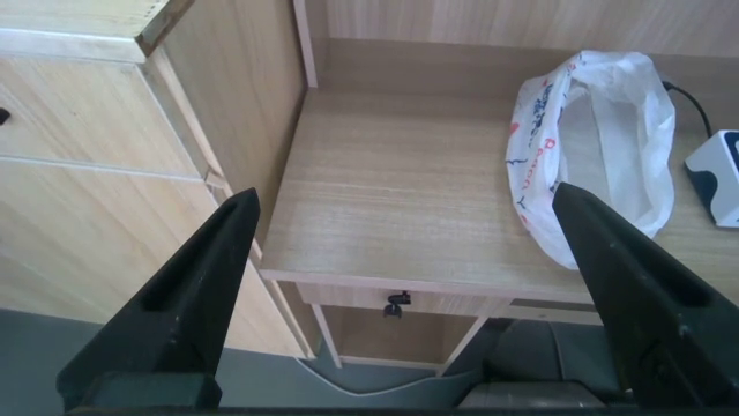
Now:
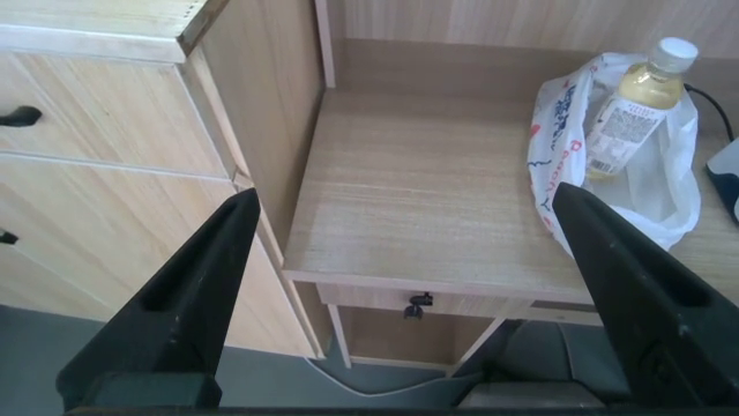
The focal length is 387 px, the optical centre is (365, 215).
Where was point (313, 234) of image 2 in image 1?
[291, 233]
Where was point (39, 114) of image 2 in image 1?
[8, 115]
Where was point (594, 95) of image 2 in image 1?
[574, 93]
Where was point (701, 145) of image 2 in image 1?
[678, 142]
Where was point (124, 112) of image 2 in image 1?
[91, 112]
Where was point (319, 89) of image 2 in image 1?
[301, 89]
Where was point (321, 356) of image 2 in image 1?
[311, 356]
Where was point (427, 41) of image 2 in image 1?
[411, 40]
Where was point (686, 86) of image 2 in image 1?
[666, 84]
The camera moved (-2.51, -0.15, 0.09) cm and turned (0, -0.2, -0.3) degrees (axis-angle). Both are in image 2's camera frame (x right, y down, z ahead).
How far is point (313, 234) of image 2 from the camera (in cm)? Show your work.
In image 1: (291, 233)
Lens distortion: small
Corrected for the turn = (291, 233) rotated by (0, 0.2, 0.3) degrees = (292, 233)
Shift in x = 292 - 313 = -21 px
Pixels from centre = 292 - 365 = -73 px
Depth = (focal length * move right - pixels from centre * move ahead) / shift = (387 * (-2.51) - (-73) * 0.09) / (-21) = (-971.37 - (-6.57)) / (-21) = -964.8 / (-21) = 45.9 cm
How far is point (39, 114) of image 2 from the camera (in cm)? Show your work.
In image 1: (8, 115)
Lens distortion: small
Corrected for the turn = (8, 115) rotated by (0, 0.2, 0.3) degrees = (11, 113)
Shift in x = 11 - 39 = -28 px
Pixels from centre = 11 - 365 = -354 px
Depth = (focal length * move right - pixels from centre * move ahead) / shift = (387 * (-2.51) - (-354) * 0.09) / (-28) = (-971.37 - (-31.86)) / (-28) = -939.51 / (-28) = 33.6 cm
